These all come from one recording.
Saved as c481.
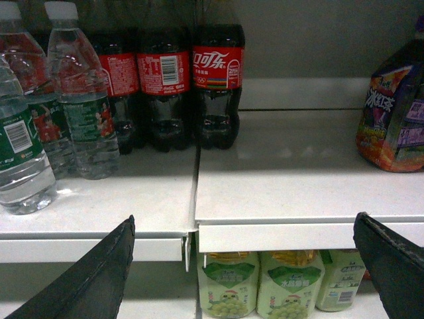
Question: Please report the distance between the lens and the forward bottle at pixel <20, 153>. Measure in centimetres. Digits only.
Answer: 29

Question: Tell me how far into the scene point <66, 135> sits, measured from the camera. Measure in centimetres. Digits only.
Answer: 36

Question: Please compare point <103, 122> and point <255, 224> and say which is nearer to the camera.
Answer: point <255, 224>

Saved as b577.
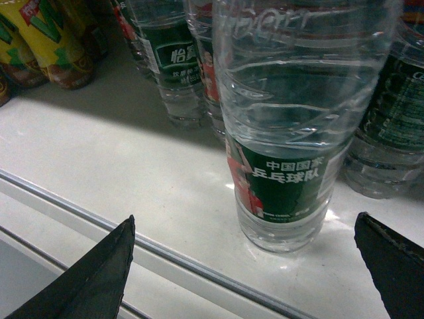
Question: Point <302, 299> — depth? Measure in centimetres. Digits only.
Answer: 18

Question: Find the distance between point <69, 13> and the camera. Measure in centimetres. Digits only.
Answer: 34

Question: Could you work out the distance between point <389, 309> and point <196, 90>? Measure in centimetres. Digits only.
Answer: 21

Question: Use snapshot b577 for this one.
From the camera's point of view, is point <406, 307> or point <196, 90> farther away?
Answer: point <196, 90>

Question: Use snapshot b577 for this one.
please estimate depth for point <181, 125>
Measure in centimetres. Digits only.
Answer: 29

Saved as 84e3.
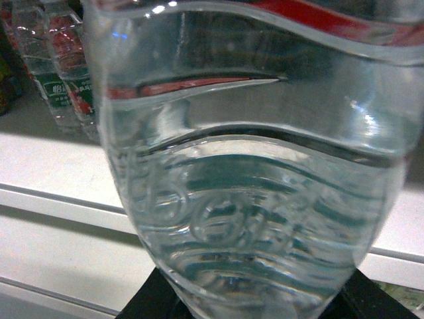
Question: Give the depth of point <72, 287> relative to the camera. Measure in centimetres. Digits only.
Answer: 51

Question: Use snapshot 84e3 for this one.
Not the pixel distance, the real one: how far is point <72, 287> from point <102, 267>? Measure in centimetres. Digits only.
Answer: 6

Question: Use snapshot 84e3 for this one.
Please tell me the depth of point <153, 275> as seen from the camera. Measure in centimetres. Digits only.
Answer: 7

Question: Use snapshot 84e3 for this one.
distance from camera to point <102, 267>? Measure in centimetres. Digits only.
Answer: 53

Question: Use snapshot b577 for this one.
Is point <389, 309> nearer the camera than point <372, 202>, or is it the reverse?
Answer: point <389, 309>

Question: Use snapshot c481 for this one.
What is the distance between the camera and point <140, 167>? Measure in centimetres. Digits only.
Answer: 40

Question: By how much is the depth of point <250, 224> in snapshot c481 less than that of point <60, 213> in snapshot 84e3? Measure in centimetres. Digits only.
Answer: 7

